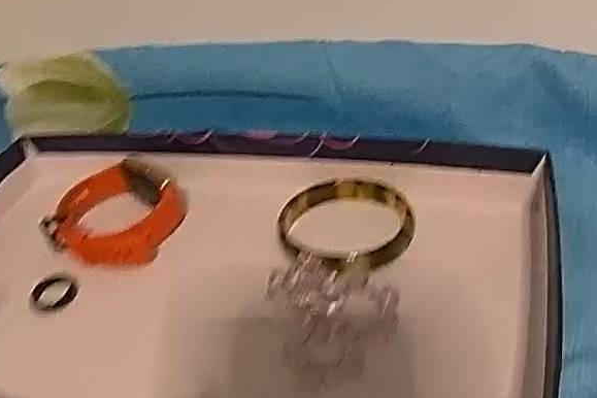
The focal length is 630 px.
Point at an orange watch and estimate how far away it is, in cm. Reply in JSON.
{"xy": [137, 244], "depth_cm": 28.7}
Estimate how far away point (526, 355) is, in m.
0.206
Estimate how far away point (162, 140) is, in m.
0.333
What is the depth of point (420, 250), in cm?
26.1
